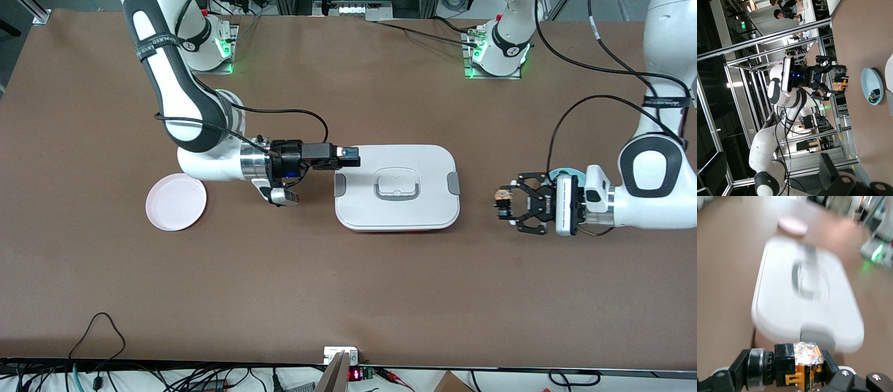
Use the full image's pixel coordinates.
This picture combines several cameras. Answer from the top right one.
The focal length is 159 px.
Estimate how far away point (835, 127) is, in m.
2.191
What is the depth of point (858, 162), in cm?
132.8
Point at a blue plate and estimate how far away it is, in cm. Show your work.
Pixel: (869, 87)
Edge pixels: (867, 67), (878, 104)
Span in pixels = √((878 - 867)² + (104 - 67)²) = 39 px
Physical span ≈ 18.0 cm
Depth = focal length · physical span / span in pixels = 159 · 18.0 / 39 = 73.4 cm
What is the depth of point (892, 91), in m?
0.366
